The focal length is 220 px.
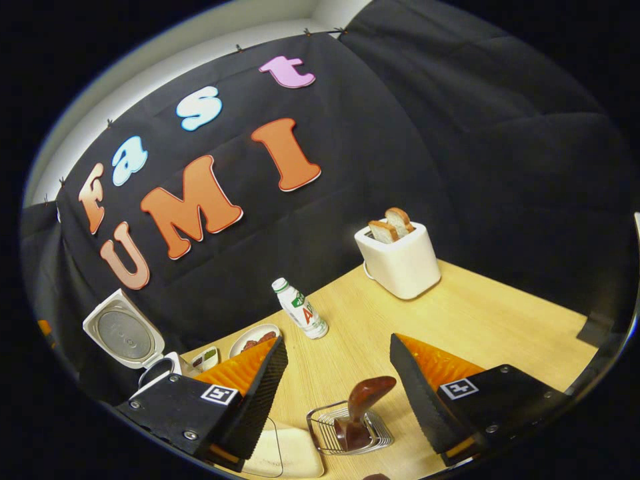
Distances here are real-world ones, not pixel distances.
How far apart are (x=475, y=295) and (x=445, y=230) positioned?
58.8cm

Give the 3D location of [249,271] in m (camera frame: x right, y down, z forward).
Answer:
(-0.263, 0.128, 0.751)

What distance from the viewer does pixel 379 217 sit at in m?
0.801

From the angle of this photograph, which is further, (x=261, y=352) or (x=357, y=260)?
(x=357, y=260)

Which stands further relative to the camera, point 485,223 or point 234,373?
point 485,223

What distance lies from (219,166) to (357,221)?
1.834 feet

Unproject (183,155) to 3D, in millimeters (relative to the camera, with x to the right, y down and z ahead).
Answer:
(-513, -355, 616)

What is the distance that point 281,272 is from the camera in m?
0.773

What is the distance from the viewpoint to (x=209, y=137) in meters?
0.622

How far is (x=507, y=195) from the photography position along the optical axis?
0.505 metres

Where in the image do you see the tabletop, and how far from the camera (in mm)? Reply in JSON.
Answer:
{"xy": [492, 321], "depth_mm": 247}

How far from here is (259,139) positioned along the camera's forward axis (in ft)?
2.171

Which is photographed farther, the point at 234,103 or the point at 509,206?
the point at 234,103

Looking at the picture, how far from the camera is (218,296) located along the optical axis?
2.460 ft

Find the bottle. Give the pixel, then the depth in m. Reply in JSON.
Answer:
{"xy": [301, 309], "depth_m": 0.449}

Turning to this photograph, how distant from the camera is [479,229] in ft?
2.250

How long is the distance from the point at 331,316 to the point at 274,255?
1.101 feet

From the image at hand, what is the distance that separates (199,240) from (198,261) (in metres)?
0.093

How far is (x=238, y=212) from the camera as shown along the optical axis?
0.701 m
